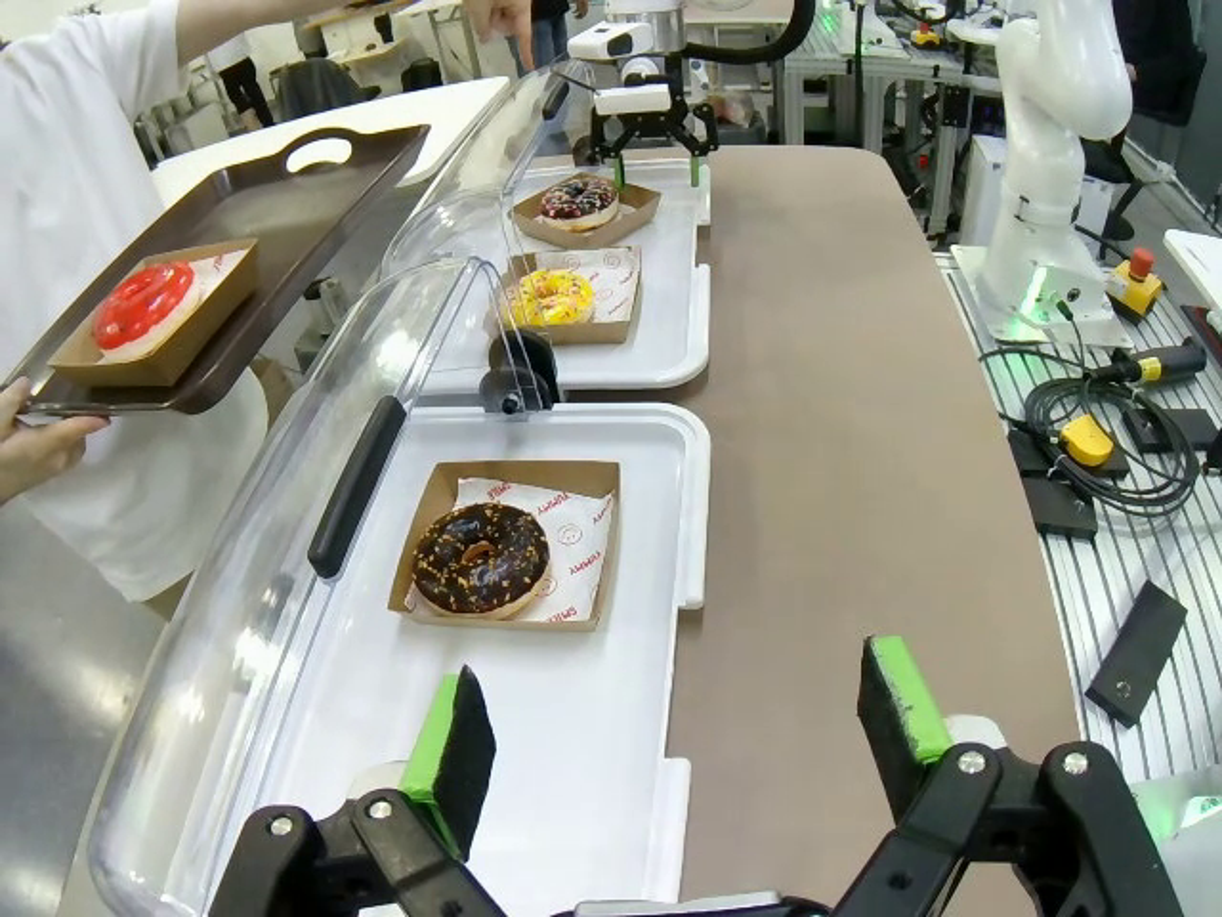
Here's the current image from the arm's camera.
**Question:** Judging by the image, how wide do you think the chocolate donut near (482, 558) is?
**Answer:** It measures about 3.5 inches.

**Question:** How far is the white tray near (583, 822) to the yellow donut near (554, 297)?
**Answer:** About 18.5 inches.

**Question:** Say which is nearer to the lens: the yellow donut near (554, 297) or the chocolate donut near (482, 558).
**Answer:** The nearer one is the chocolate donut.

